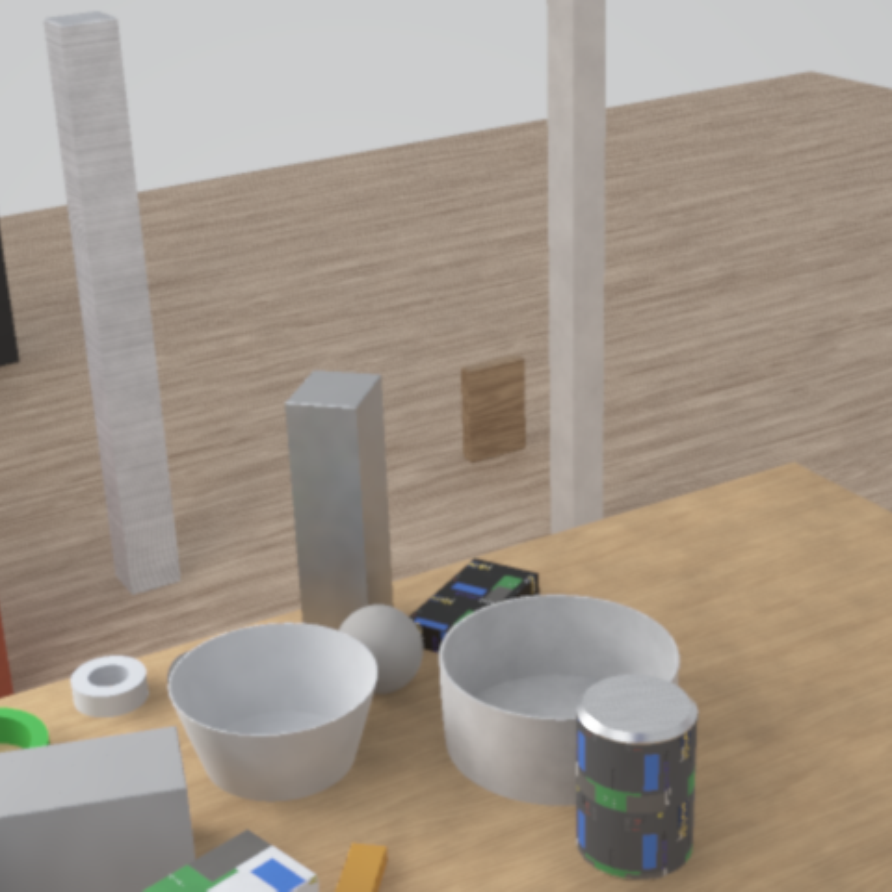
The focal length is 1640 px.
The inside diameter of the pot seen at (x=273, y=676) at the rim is 5.7 inches.
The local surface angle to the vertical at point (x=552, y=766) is 2 degrees.
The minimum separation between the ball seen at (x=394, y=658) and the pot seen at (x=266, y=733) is 0.5 inches.
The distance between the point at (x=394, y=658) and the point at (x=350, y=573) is 3.5 inches.
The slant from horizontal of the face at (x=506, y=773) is 87 degrees.
